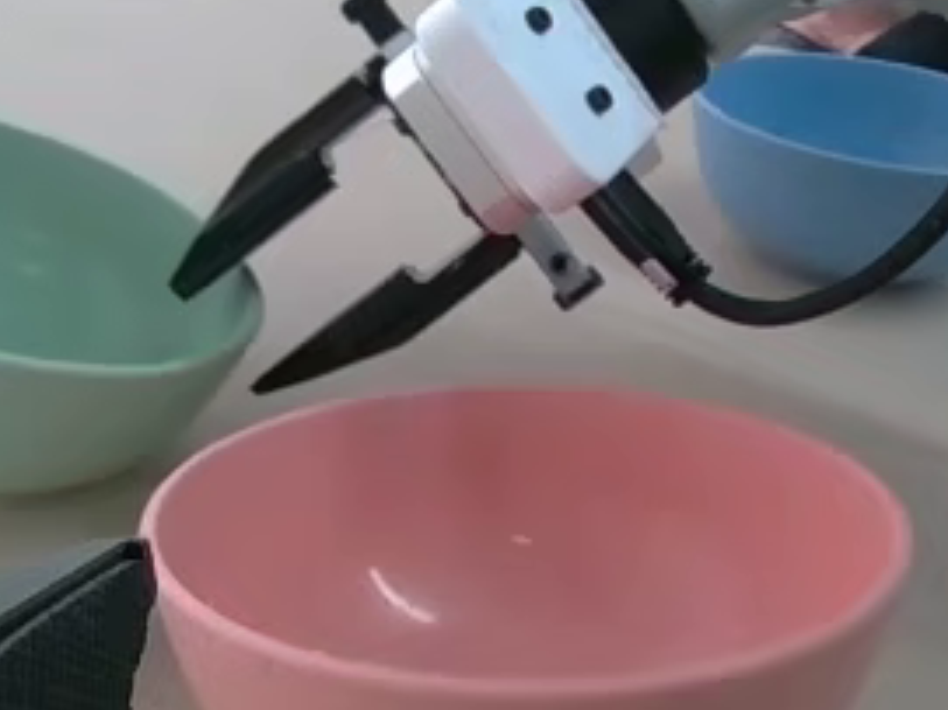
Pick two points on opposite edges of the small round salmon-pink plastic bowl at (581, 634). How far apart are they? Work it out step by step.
Real size ~ 11.0 cm
Endpoints: (169, 634), (876, 634)
Size in the image = 876 - 169 = 707 px
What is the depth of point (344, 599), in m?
0.291
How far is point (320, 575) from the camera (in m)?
0.289
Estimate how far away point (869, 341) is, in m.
0.457
